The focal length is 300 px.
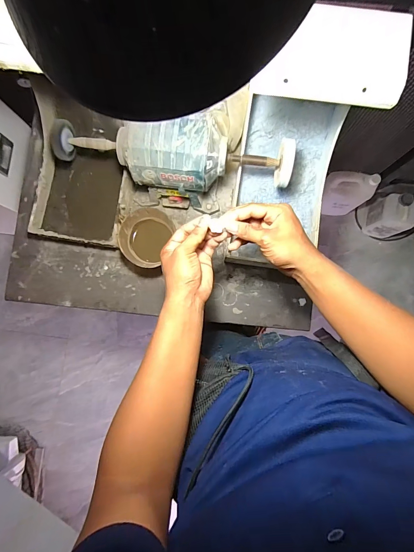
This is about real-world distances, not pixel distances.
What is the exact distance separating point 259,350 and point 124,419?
247 mm

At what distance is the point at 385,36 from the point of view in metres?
0.373

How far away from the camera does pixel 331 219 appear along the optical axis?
1388mm

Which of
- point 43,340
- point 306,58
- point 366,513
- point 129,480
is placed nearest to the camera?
point 366,513

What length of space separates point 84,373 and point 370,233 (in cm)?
149.6

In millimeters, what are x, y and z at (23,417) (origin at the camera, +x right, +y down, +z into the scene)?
(-820, 633, 1336)

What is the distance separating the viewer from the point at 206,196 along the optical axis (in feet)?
2.215

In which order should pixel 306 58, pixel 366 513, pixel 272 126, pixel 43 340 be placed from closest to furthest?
pixel 366 513
pixel 306 58
pixel 272 126
pixel 43 340

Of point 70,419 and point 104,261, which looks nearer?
point 104,261

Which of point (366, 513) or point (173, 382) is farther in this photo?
point (173, 382)

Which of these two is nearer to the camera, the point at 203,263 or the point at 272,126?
the point at 203,263

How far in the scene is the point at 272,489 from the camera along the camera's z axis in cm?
26.1

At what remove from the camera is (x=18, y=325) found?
1.394m

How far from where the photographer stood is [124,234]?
2.042 feet

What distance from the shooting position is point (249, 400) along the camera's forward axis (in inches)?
14.75

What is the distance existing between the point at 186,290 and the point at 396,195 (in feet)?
3.864

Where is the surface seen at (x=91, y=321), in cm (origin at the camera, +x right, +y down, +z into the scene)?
(-55.9, 22.0, 144.9)

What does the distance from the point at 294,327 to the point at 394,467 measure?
43.9 cm

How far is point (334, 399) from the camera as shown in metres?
0.334

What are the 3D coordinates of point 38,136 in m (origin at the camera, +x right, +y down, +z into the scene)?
(-0.402, -0.333, 0.713)

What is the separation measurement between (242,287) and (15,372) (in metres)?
1.264

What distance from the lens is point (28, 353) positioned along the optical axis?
4.539ft

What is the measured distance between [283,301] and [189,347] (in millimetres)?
343
